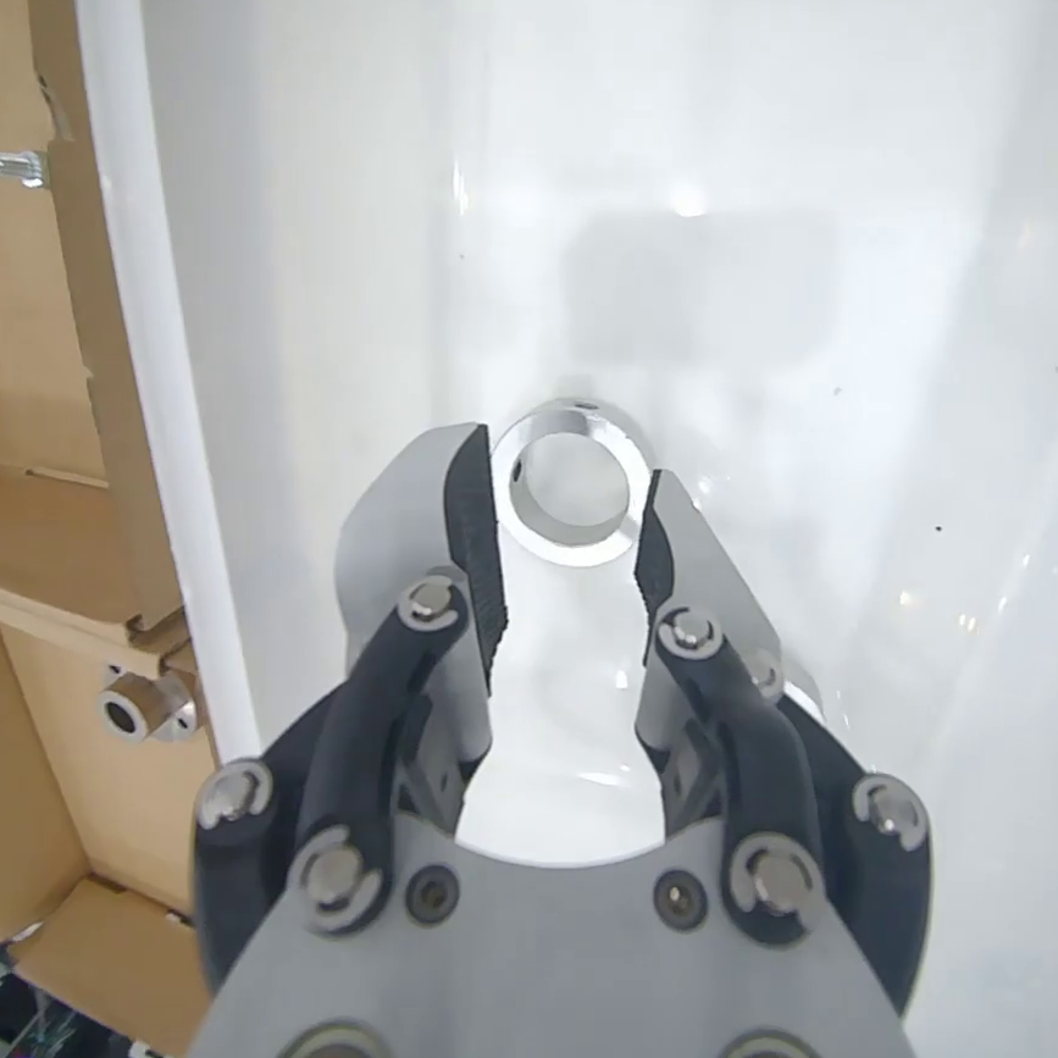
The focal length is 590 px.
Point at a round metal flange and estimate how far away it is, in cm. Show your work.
Location: (533, 527)
Edge pixels: (549, 560), (587, 399)
Size in the image = √((587 - 549)² + (560 - 399)²) = 165 px
Real size ≈ 5.1 cm
Distance from the camera = focal length · real size / size in the image = 590 · 5.1 / 165 = 18.2 cm
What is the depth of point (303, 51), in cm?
16.0
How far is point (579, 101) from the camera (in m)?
0.149
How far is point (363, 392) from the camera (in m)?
0.194
